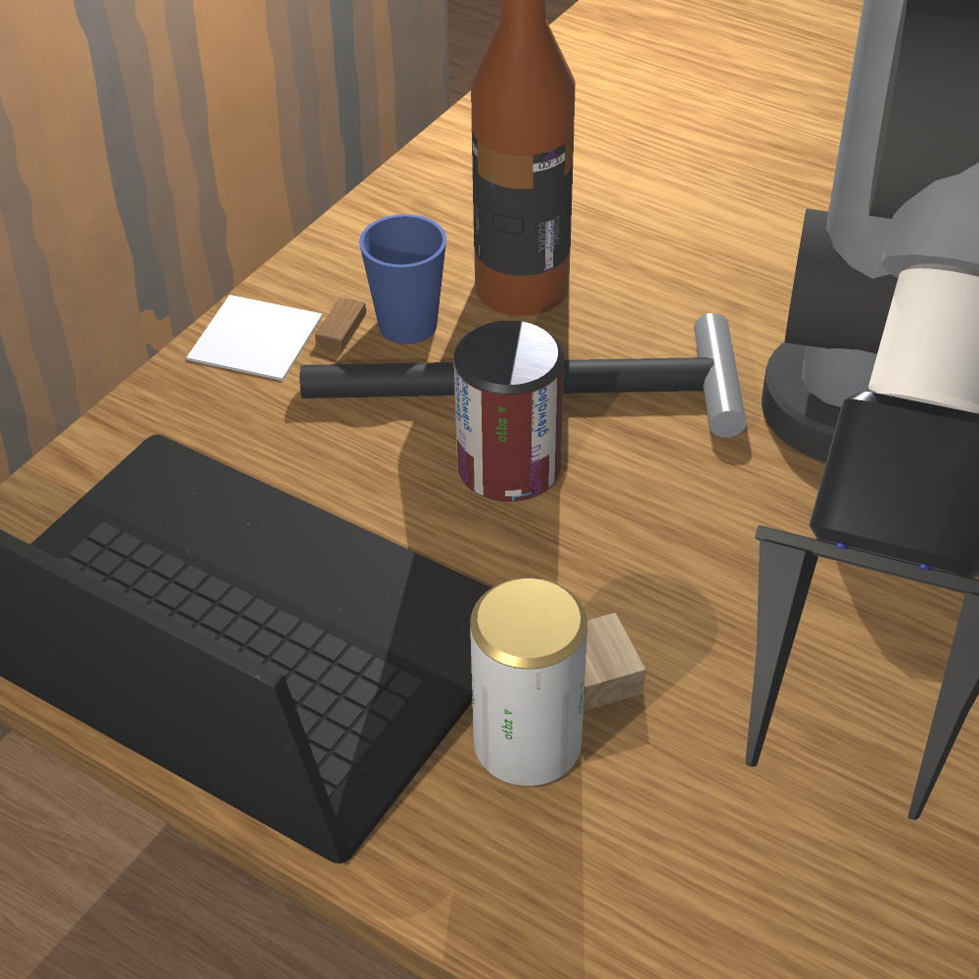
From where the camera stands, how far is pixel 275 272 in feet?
4.40

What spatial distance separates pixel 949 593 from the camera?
1093 mm

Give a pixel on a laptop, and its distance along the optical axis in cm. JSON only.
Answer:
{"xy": [267, 601], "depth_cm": 107.9}

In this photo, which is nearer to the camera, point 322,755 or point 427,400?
point 322,755

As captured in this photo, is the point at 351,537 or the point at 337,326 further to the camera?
the point at 337,326

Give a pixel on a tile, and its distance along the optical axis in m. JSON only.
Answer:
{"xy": [255, 337], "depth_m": 1.281}

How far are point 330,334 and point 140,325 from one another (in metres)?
0.55

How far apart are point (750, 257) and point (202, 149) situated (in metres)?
0.66

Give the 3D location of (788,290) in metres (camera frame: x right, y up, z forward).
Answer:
(0.240, 0.160, 1.319)

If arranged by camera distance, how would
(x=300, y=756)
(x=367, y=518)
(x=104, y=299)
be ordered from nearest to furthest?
(x=300, y=756), (x=367, y=518), (x=104, y=299)

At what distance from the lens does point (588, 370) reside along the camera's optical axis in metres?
1.22

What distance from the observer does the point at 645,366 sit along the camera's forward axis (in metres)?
1.22

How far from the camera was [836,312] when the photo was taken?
1101mm

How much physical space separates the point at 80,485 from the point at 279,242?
2.604 ft

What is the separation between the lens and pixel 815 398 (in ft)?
3.86

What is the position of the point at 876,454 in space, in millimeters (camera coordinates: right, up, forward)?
(152, 14, 647)

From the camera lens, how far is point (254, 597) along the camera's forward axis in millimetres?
1081

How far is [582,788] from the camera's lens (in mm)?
988

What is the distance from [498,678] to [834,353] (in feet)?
1.25
